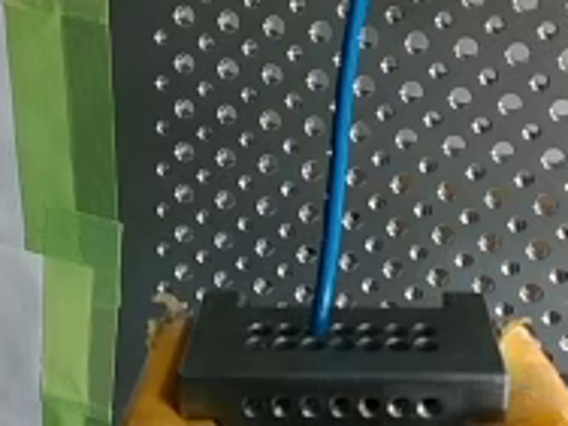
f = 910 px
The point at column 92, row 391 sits 476 millimeters from the camera.
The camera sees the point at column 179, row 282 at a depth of 437 millimeters.
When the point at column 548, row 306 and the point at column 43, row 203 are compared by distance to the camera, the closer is the point at column 548, row 306.
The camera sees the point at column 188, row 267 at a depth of 433 millimeters.
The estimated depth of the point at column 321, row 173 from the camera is 397 millimeters.
